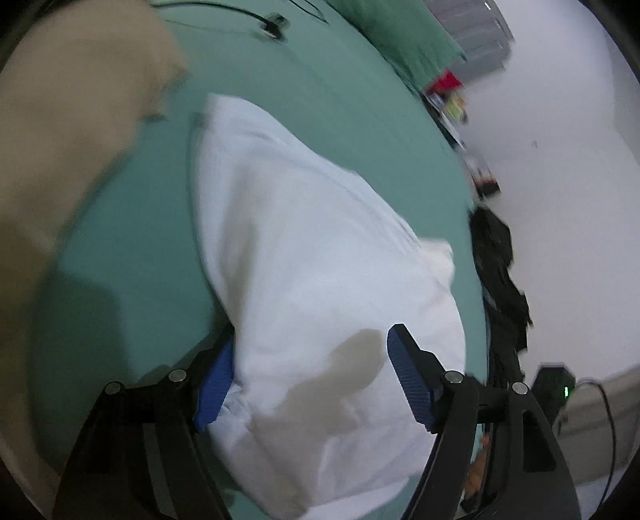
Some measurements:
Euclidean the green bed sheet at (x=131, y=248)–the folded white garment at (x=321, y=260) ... 0.10 m
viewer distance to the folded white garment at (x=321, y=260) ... 0.14 m
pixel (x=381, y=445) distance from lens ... 0.13 m
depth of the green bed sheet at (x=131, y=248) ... 0.08 m
